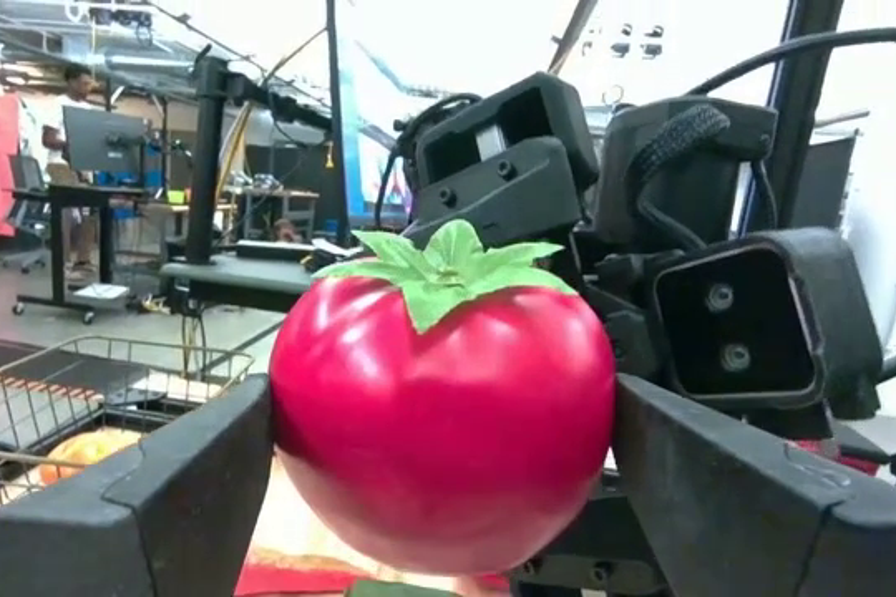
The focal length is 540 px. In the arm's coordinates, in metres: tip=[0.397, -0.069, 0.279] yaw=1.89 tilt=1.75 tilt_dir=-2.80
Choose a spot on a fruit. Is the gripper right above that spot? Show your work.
Fruit: pixel (443, 364)
Going straight down, the gripper lands at: (444, 396)
Error right in the image ≈ -0.003 m
Error up in the image ≈ -0.020 m, after correcting for the viewing angle (in raw pixels, the point is above the landing spot)
Image right, in the arm's axes = (cos(yaw), sin(yaw)) = (cos(1.89), sin(1.89)) = (-0.314, 0.949)
Image up, in the arm's axes = (-sin(yaw), cos(yaw)) = (-0.949, -0.314)
Move = error right * image right + error up * image up = -0.003 * (-0.314, 0.949) + (-0.020) * (-0.949, -0.314) = (0.020, 0.003) m
Goal = tip + move = (0.397, -0.069) + (0.020, 0.003) = (0.417, -0.066) m
Length of the move = sqrt(0.020^2 + 0.003^2) = 0.02022 m
Lined up (within 0.02 m)? 0.02022 >= 0.02, so no
